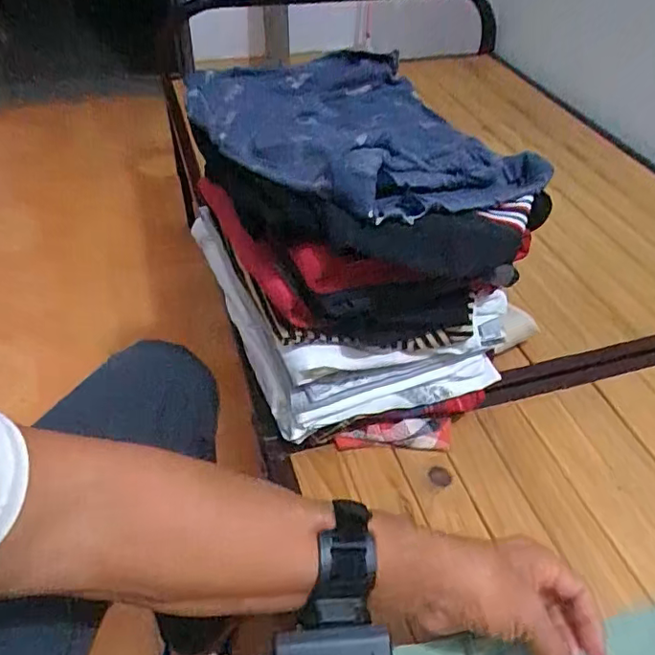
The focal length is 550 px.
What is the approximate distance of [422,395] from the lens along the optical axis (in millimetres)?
529

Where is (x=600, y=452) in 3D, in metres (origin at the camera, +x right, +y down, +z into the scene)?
(0.267, 0.122, 0.541)

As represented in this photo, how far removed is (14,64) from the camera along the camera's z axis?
1.50m

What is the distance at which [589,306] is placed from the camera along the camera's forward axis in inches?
30.95

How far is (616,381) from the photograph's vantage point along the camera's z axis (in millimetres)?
616

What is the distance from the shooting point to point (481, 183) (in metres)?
0.45

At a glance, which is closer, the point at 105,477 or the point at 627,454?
the point at 105,477

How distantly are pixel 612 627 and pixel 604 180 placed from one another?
84.1 cm

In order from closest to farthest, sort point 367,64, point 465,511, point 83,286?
point 465,511 → point 367,64 → point 83,286

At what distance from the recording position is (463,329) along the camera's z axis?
1.596ft

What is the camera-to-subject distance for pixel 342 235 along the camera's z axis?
0.39 meters

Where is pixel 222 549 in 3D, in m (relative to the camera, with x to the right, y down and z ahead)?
(-0.060, 0.127, 0.318)

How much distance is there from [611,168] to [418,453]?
762 millimetres

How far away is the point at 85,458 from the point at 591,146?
99.7cm

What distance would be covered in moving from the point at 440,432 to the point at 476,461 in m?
0.04

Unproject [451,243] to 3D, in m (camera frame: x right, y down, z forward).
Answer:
(0.097, -0.065, 0.432)

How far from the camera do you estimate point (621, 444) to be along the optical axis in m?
0.55

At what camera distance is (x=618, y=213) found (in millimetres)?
1065

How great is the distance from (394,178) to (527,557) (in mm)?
287

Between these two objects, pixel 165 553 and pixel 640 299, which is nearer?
pixel 165 553

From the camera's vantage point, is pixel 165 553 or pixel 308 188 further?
pixel 308 188

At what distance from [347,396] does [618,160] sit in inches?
31.43

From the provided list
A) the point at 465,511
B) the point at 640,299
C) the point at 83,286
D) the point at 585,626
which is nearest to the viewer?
the point at 585,626
